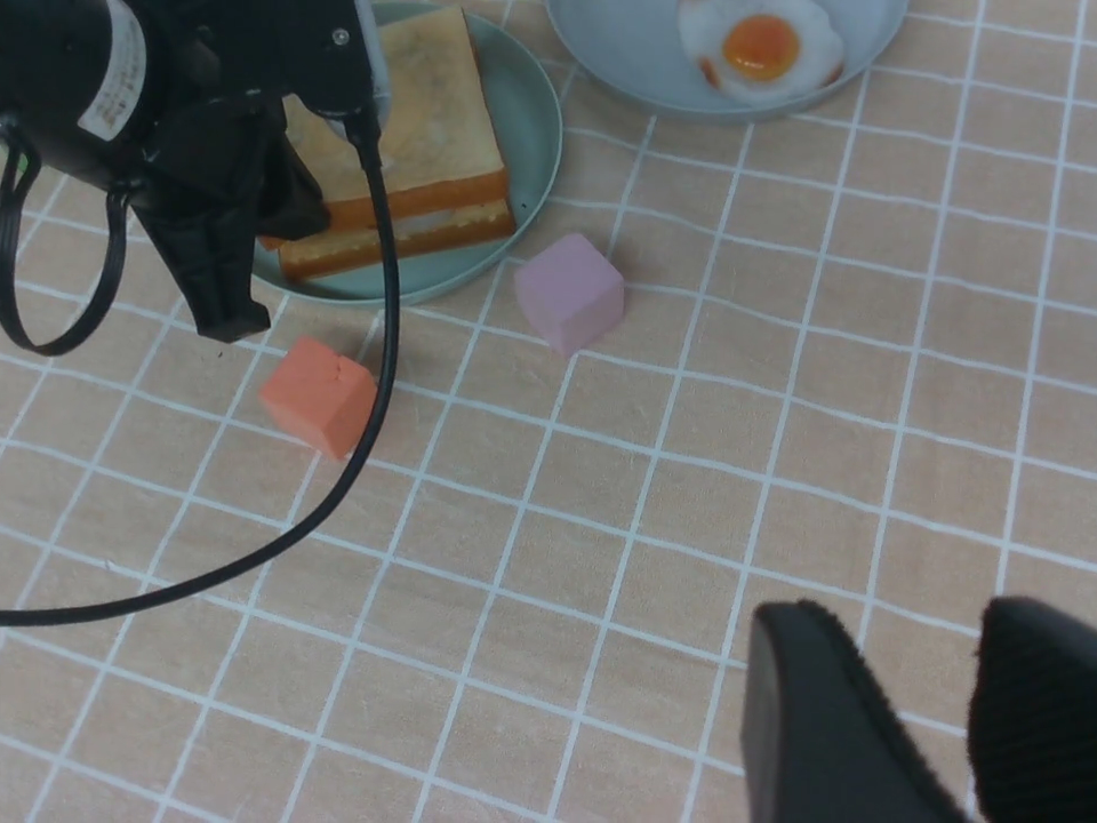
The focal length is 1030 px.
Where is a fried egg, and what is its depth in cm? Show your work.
Location: (765, 44)
Endpoints: (687, 53), (843, 53)
Apparent span = 843 - 687 = 156 px
Real span: about 7.7 cm
Depth = focal length * real span / apparent span = 1030 * 7.7 / 156 = 50.8 cm
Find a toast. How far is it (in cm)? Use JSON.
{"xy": [445, 173], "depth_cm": 46.6}
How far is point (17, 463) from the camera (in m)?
0.480
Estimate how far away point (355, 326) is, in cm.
49.4
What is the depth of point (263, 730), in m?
0.417
